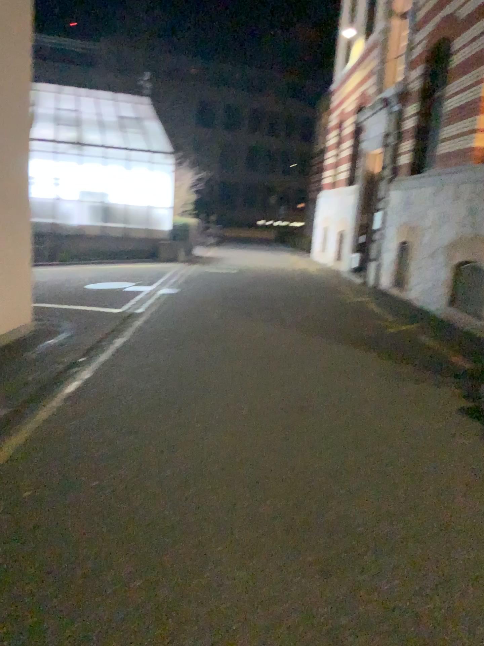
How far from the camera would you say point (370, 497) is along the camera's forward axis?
9.75 feet

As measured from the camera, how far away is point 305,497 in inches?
115

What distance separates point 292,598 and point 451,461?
1.79 metres

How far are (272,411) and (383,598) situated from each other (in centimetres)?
212

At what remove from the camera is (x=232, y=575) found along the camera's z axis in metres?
2.26

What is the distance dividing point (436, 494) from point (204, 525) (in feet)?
4.46

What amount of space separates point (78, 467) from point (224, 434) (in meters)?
1.03

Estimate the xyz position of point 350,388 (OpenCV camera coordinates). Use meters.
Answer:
(1.00, 0.66, 4.88)

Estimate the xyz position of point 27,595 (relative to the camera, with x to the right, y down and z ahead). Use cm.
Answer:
(-83, 109, 209)

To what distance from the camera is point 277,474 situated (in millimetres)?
3176

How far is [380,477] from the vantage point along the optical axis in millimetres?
3223

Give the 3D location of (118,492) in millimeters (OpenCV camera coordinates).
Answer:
(-661, 949, 2885)

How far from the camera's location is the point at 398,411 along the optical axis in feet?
14.4

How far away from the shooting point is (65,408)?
405 cm

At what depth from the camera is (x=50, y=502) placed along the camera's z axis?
2766 mm

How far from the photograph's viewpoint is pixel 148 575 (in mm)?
2232

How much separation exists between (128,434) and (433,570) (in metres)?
2.10
